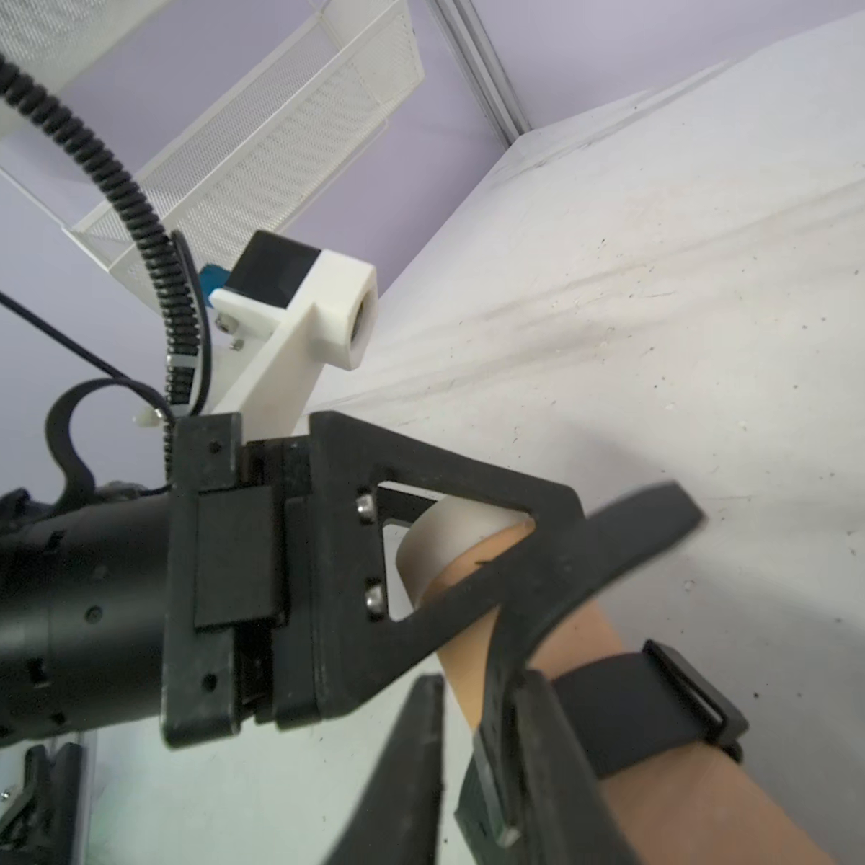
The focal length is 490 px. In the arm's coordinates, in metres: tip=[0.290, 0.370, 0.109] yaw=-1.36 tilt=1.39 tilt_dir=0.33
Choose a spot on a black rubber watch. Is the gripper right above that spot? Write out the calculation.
Black rubber watch: pixel (619, 725)
Spot straight below the gripper: (498, 715)
Error right in the image ≈ 0.017 m
Error up in the image ≈ 0.003 m
Image right, in the arm's axes = (cos(yaw), sin(yaw)) = (cos(-1.36), sin(-1.36)) = (0.209, -0.978)
Image up, in the arm's axes = (-sin(yaw), cos(yaw)) = (0.978, 0.209)
Move = error right × image right + error up × image up = 0.017 × (0.209, -0.978) + 0.003 × (0.978, 0.209) = (0.006, -0.016) m
New position = tip + move = (0.290, 0.370) + (0.006, -0.016) = (0.296, 0.354) m
Length of the move = √(0.006² + (-0.016)²) = 0.017 m
Lined up (within 0.02 m)? 0.017 < 0.02, so yes
